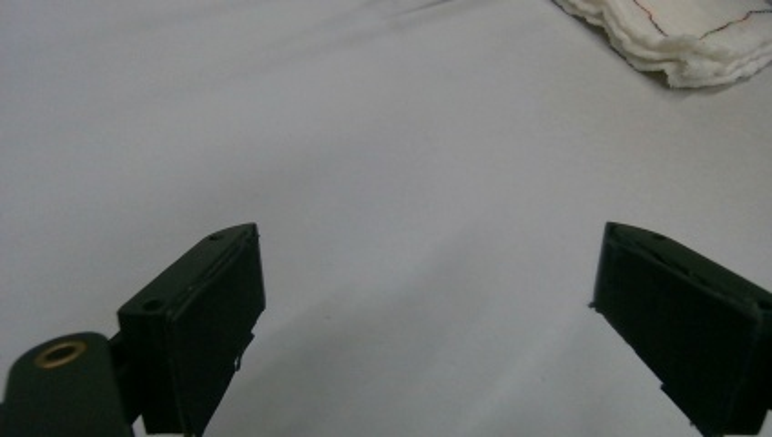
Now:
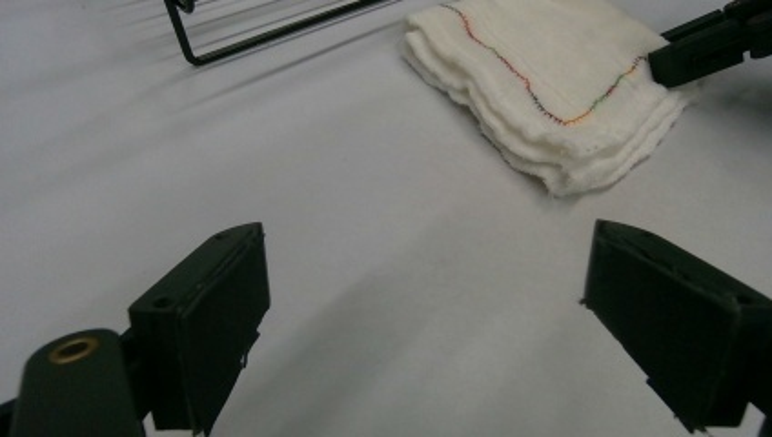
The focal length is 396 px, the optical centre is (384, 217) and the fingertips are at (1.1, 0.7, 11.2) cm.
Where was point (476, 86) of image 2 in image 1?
[609, 9]
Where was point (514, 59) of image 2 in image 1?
out of view
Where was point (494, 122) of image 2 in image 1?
[623, 35]
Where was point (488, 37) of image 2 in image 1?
out of view
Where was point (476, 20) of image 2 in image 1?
out of view
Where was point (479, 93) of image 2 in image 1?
[611, 15]
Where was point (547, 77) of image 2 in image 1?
[665, 12]
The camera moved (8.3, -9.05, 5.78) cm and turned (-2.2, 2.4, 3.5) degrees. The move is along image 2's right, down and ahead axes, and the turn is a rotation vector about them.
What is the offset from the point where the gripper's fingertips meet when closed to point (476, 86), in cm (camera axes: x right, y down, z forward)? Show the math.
Match in image 1: (609, 9)
Lens distortion: small
With the camera's turn undone = (609, 9) rotated by (2.2, -2.4, -3.5) degrees = (579, -19)
Disparity in y = -19 - 86 = -105 px
Pixels from centre = -19 - 217 = -236 px
Depth = (focal length × move down - pixels from centre × move ahead) / disparity = (396 × (-9.05) - (-236) × 5.78) / (-105) = (-3583.8 - (-1364.08)) / (-105) = -2219.72 / (-105) = 21.1 cm
Right of the camera = (x - centre x) × depth / focal length = (476 - 384) × 21.1 / 396 = 4.9 cm
Down from the camera = (y - centre y) × depth / focal length = (86 - 217) × 21.1 / 396 = -7.0 cm
From the fingertips = (right, down, depth) - fingertips = (4.9, -7.0, 21.1) - (1.1, 0.7, 11.2) = (3.8, -7.7, 9.9) cm
Between the fingers? no
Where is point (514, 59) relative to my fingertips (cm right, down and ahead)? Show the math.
Match in image 1: out of view, so can't triangulate
Depth ≈ 21.9 cm
Right of the camera ≈ 7.2 cm
Down from the camera ≈ -8.9 cm
From the fingertips = (right, down, depth) - fingertips = (7.2, -8.9, 21.9) - (1.1, 0.7, 11.2) = (6.1, -9.6, 10.7) cm
Between the fingers? no
